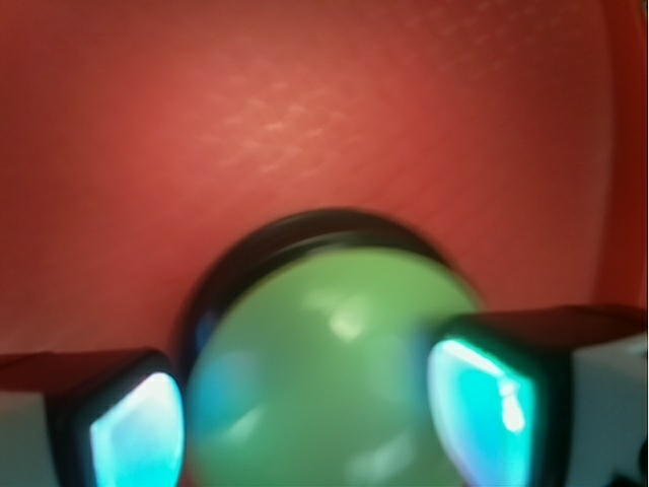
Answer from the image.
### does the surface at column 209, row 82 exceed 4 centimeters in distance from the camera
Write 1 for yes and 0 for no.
1

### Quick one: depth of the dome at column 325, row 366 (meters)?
0.071

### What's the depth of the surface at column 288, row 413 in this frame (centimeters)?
7.0

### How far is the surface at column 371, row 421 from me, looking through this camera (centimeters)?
7.3

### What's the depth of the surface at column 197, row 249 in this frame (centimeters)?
9.7

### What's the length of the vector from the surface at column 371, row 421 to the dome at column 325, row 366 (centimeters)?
1.7

